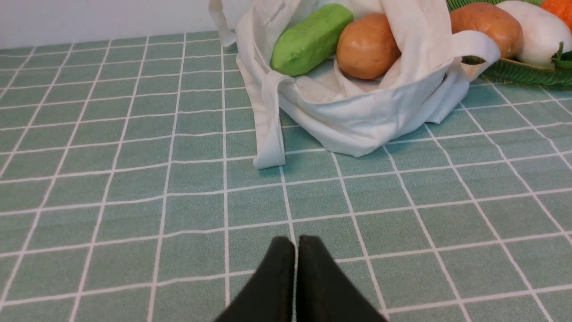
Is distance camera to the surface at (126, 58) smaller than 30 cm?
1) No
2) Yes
1
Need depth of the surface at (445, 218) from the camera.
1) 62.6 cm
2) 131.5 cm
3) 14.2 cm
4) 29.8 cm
4
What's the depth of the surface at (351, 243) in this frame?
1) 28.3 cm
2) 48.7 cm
1
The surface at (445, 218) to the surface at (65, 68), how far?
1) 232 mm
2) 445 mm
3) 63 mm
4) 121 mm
2
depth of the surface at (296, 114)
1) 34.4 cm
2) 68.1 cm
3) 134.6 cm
1
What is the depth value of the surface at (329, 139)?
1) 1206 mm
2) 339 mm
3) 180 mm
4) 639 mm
2
